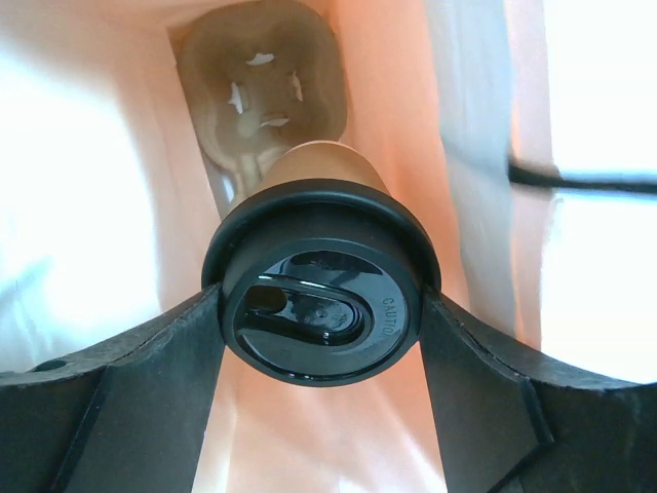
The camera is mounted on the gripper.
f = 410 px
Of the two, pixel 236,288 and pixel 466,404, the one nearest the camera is pixel 466,404.
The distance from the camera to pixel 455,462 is four inches.
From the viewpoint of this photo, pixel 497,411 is three inches away.
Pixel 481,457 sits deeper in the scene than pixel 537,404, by one inch.
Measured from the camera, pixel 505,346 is four inches away.
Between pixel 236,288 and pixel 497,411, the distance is three inches.
